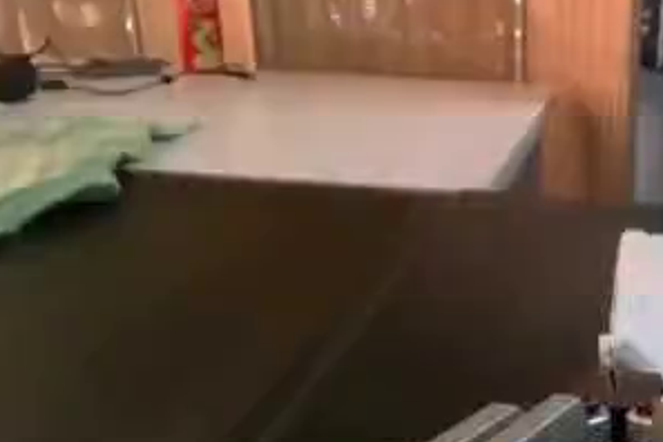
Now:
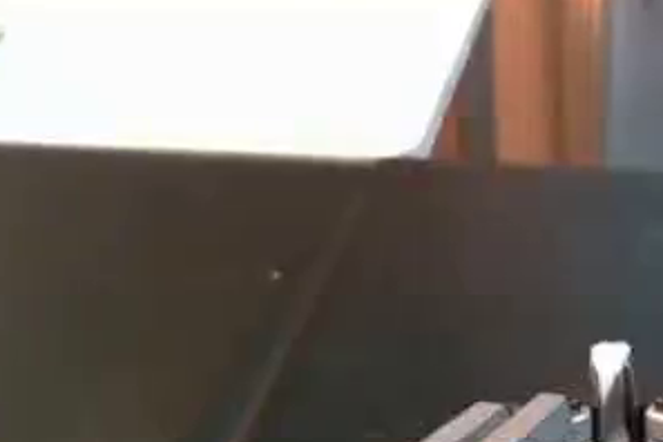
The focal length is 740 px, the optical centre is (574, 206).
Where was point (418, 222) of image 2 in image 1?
[490, 218]
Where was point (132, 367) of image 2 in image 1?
[316, 267]
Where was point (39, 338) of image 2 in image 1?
[257, 254]
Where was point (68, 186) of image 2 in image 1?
[260, 195]
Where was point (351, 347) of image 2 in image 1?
[449, 266]
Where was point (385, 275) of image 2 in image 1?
[469, 239]
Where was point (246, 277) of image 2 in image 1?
[381, 237]
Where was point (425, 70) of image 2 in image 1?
[494, 153]
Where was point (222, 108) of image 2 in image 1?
[354, 166]
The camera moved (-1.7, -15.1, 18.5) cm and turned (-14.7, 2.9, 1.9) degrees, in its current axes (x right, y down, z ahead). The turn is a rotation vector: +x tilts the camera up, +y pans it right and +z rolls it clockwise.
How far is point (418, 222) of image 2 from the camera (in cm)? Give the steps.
Match in image 1: (490, 218)
Lens distortion: small
Corrected for the turn = (490, 218) rotated by (14.7, -2.9, -1.9) degrees = (446, 28)
Disparity in y = 28 - 222 = -194 px
Pixels from centre = 28 - 206 = -178 px
Depth = (focal length * move down - pixels from centre * move ahead) / disparity = (740 * (-15.1) - (-178) * 18.5) / (-194) = (-11174 - (-3293)) / (-194) = -7881 / (-194) = 40.6 cm
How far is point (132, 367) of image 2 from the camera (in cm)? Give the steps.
Match in image 1: (316, 267)
Lens distortion: small
Corrected for the turn = (316, 267) rotated by (14.7, -2.9, -1.9) degrees = (269, 85)
Disparity in y = 85 - 367 = -282 px
Pixels from centre = 85 - 206 = -121 px
Depth = (focal length * move down - pixels from centre * move ahead) / disparity = (740 * (-15.1) - (-121) * 18.5) / (-282) = (-11174 - (-2238.5)) / (-282) = -8935.5 / (-282) = 31.7 cm
